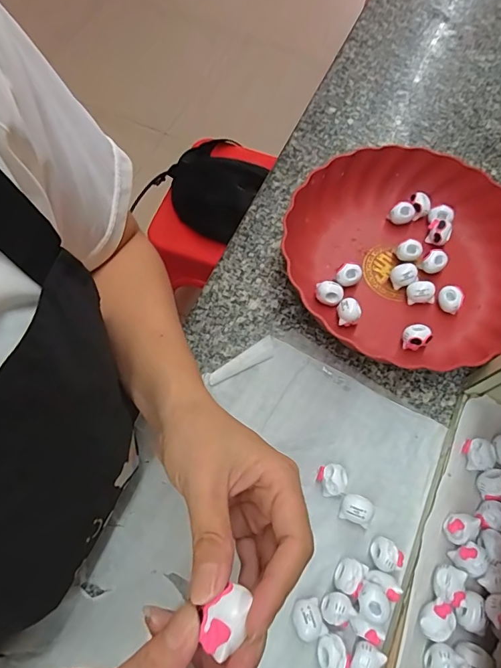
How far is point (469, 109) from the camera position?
559mm

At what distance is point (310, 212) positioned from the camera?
1.473ft

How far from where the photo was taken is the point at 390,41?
615 millimetres

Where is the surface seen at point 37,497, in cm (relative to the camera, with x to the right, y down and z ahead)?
(-11.1, 8.6, 21.9)

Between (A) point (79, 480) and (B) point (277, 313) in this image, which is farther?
(B) point (277, 313)

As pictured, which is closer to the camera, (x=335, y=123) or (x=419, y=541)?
(x=419, y=541)

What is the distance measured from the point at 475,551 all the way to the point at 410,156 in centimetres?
38.2

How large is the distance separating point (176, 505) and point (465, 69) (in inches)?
26.19

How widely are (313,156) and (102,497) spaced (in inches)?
17.03

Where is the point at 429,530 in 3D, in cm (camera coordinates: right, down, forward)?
(14.0, 15.4, 31.7)

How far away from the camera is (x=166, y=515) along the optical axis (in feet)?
1.084

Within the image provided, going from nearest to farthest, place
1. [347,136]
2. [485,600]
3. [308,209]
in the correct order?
[485,600]
[308,209]
[347,136]

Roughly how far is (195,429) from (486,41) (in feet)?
2.398

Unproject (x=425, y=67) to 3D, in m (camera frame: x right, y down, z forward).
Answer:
(0.241, -0.363, 0.594)

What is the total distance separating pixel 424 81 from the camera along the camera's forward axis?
1.904 feet

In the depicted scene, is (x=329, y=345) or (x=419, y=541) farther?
(x=329, y=345)

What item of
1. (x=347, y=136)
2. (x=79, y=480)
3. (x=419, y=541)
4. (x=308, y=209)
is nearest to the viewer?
(x=79, y=480)

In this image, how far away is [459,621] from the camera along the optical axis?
0.924ft

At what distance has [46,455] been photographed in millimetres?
217

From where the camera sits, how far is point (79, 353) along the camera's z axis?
227 millimetres

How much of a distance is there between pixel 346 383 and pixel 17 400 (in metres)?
0.271

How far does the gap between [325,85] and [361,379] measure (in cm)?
40.6

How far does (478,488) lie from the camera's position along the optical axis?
32.4 cm
